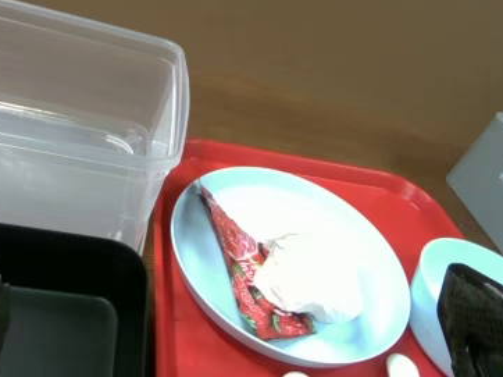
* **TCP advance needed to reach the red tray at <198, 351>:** 11.2 centimetres
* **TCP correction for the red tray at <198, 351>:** left by 1.5 centimetres, down by 16.6 centimetres
